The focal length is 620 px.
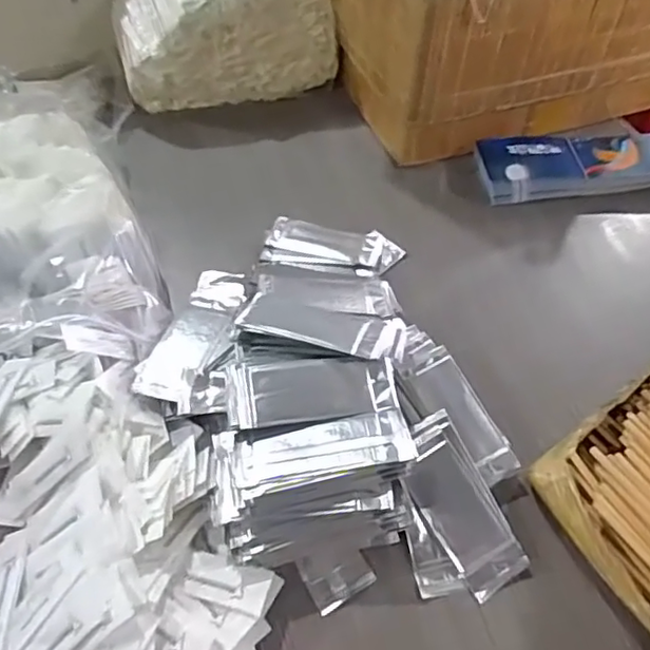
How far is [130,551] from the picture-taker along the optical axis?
16.90 inches

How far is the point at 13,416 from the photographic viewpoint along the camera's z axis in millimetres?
515

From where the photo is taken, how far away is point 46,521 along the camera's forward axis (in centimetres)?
47.1

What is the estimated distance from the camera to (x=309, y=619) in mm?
451

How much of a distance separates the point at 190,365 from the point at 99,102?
0.456 m

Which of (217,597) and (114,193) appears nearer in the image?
(217,597)

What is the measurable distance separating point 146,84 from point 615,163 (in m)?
0.575

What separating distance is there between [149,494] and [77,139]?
0.374m

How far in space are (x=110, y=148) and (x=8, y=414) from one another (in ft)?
1.065

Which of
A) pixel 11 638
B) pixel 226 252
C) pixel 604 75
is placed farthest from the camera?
pixel 604 75

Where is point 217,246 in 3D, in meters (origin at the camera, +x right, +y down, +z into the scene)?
(-0.114, -0.085, 0.670)

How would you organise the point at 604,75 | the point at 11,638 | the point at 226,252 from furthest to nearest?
the point at 604,75 → the point at 226,252 → the point at 11,638

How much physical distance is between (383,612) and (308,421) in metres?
0.146

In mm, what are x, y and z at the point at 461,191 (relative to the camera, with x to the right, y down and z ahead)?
(163, -159, 725)

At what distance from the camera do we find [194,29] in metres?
0.709

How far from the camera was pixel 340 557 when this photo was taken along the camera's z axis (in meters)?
0.474

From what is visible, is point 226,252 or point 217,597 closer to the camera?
point 217,597

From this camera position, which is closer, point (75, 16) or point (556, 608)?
point (556, 608)

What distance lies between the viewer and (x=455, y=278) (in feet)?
2.082

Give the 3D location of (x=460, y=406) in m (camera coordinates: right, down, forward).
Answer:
(0.113, 0.068, 0.514)

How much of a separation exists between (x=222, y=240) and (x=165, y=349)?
0.618 ft

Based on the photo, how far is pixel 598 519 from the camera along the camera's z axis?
1.467ft

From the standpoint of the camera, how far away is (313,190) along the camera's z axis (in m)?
0.723
